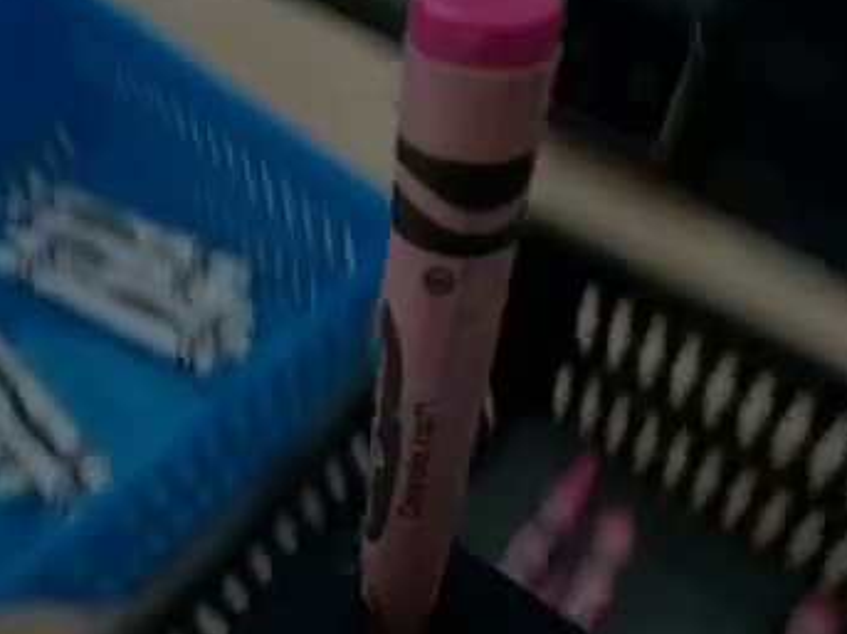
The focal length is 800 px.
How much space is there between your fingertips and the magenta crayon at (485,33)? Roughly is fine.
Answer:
8 centimeters
